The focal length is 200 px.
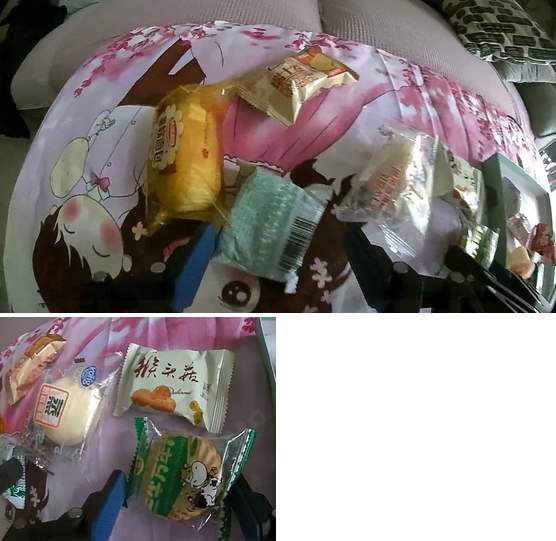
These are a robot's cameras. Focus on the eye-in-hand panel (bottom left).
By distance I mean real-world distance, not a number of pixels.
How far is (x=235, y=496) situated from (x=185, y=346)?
12.9cm

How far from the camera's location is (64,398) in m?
0.145

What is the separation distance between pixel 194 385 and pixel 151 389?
2.9 centimetres

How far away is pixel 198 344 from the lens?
0.155m

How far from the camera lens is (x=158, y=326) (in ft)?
0.594

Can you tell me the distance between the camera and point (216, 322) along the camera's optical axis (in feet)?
0.512

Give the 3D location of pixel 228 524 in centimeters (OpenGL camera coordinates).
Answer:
(4.5, -5.1, -8.9)

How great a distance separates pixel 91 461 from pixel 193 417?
0.087 m

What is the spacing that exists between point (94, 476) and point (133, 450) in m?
0.038

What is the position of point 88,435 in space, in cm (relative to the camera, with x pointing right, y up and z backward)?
(-4.1, -0.6, -16.6)

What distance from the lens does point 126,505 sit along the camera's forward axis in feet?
0.432

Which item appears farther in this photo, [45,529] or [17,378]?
[17,378]

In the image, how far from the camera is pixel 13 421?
225 millimetres

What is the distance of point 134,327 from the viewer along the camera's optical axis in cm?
19.4

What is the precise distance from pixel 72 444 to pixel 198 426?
0.092 m

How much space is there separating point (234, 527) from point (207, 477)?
1.98 inches

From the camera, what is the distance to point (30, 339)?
0.956 feet

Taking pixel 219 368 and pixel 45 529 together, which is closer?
pixel 45 529

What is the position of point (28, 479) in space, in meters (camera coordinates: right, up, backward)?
(-0.116, -0.052, -0.183)

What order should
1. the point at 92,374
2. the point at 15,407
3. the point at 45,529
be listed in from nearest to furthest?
the point at 45,529, the point at 92,374, the point at 15,407

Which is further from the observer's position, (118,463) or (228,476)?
(118,463)

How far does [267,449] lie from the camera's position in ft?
0.358

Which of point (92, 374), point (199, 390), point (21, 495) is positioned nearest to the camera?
point (199, 390)
